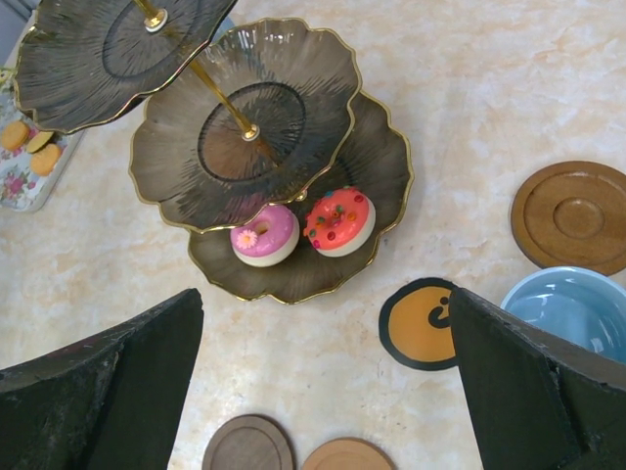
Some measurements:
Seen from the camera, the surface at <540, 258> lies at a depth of 35 centimetres.
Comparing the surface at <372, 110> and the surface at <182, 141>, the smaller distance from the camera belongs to the surface at <182, 141>.
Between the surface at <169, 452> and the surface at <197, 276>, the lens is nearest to the surface at <169, 452>.
